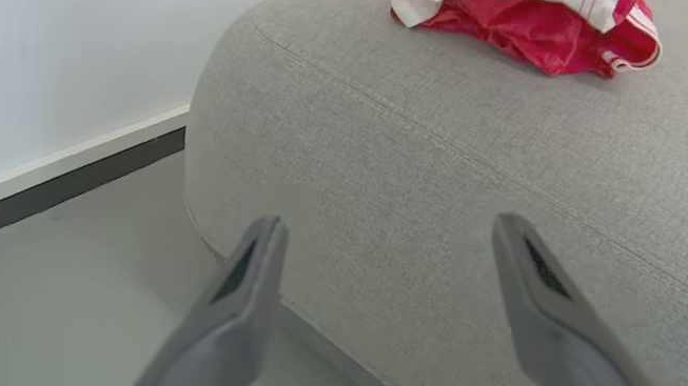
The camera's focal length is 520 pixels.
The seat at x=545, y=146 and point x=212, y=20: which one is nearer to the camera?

seat at x=545, y=146

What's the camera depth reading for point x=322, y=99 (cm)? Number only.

38.0

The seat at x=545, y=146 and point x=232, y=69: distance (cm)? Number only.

25.0

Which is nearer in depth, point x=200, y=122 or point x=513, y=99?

point x=513, y=99

